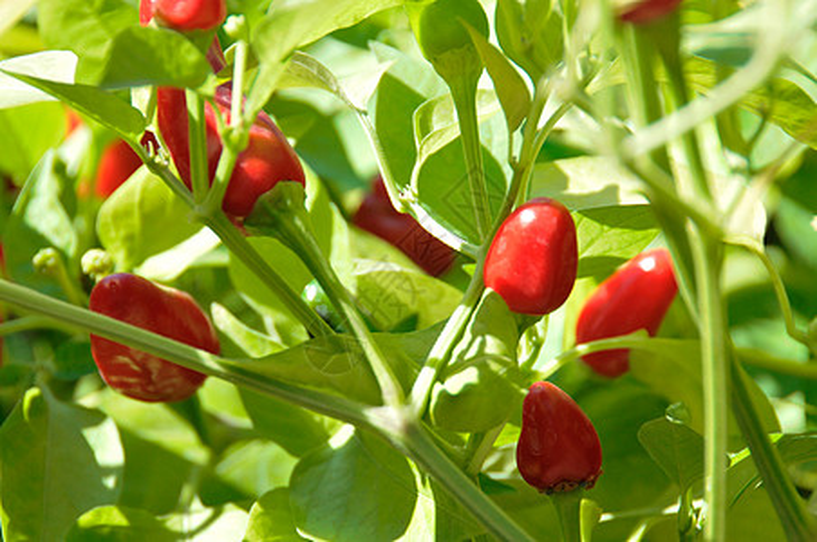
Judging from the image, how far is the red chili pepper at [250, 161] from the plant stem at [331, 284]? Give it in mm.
Roughly 24 mm in a straight line.
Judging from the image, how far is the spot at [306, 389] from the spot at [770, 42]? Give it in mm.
Roughly 89 mm in a straight line.
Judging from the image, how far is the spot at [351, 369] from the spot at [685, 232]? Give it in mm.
Roughly 60 mm in a straight line.
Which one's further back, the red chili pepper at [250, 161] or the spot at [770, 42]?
The red chili pepper at [250, 161] is further.
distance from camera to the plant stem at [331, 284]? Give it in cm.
Maybe 23.3 cm.
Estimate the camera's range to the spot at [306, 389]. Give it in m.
0.224 m from the camera.
